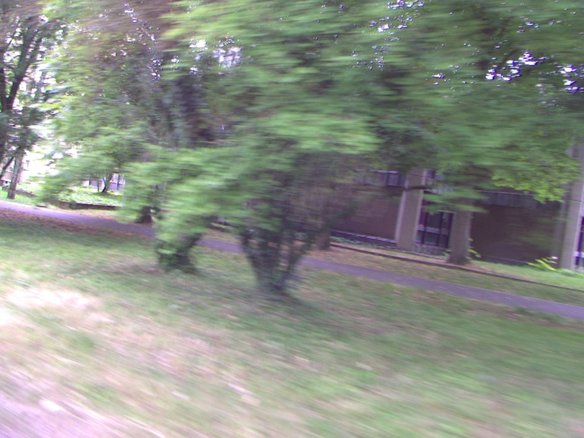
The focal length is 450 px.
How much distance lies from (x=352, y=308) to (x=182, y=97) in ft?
15.0

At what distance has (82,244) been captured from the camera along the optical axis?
36.0 ft

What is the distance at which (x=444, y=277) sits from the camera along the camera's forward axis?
14851 millimetres

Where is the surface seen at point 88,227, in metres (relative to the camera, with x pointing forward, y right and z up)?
(14.81, -6.94, -0.29)

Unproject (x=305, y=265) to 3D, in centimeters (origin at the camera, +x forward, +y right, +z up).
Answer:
(1218, 33, -118)

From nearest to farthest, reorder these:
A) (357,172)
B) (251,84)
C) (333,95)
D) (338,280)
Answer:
(251,84) → (333,95) → (357,172) → (338,280)

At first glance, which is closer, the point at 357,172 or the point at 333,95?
the point at 333,95

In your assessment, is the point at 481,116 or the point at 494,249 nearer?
the point at 481,116

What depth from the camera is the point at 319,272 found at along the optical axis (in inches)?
449

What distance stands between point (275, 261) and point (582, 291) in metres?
12.2

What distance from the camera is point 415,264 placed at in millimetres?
16844

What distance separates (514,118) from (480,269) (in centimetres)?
1261

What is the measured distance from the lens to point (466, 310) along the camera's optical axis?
368 inches

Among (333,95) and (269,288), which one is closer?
(333,95)

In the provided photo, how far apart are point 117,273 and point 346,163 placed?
17.2 feet

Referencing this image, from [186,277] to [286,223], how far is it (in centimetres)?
269

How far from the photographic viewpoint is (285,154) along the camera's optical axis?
192 inches

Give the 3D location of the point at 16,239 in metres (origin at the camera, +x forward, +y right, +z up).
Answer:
(9.68, -6.23, -0.46)

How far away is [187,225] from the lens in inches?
176

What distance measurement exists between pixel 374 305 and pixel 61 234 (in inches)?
360

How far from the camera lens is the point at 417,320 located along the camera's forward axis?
25.7 ft

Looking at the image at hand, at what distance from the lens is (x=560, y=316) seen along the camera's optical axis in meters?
9.54

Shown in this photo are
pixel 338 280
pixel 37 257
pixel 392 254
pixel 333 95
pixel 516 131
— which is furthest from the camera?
pixel 392 254
